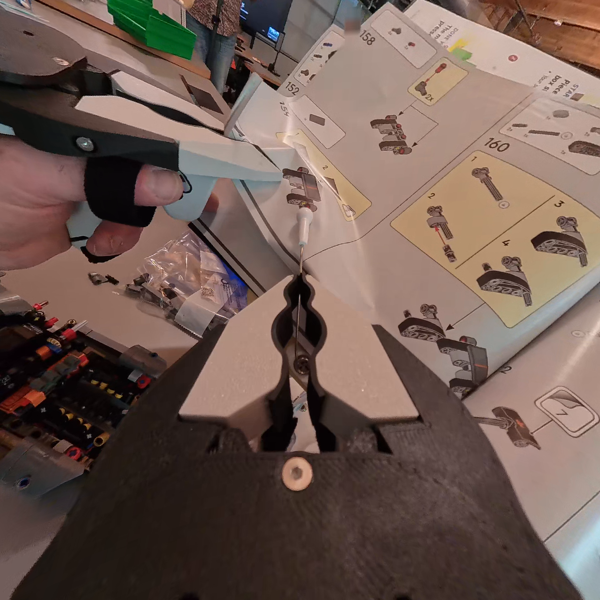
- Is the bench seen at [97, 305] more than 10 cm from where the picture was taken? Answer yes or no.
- yes
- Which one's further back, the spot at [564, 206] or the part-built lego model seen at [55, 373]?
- The more distant is the part-built lego model seen at [55, 373].
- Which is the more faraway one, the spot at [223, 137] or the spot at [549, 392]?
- The spot at [223, 137] is deeper.
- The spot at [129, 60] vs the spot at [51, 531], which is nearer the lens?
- Looks like the spot at [51, 531].
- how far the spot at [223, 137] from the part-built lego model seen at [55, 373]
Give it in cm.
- I'd say 21.4 cm.
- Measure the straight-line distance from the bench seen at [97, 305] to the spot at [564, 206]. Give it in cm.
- It's about 41.8 cm.
